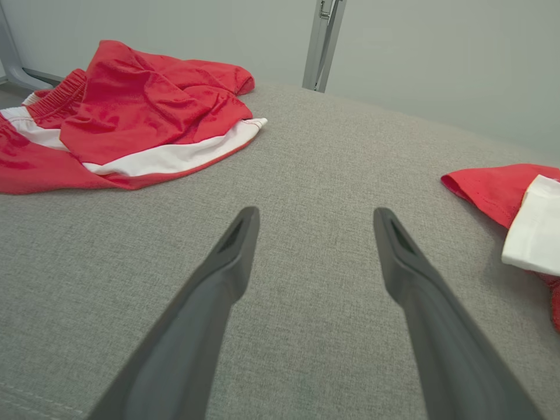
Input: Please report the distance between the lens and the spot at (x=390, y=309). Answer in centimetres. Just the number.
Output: 18.6
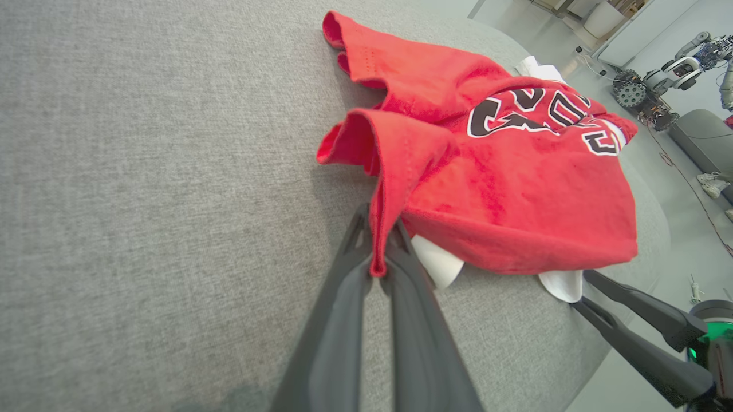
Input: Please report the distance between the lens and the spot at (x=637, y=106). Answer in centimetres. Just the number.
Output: 221.9
